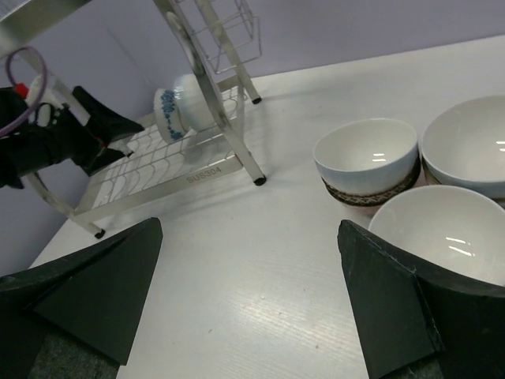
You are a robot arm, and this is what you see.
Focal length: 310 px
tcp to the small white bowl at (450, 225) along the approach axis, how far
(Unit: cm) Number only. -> 8.6
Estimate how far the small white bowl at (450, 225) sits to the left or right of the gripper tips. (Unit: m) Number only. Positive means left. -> -0.193
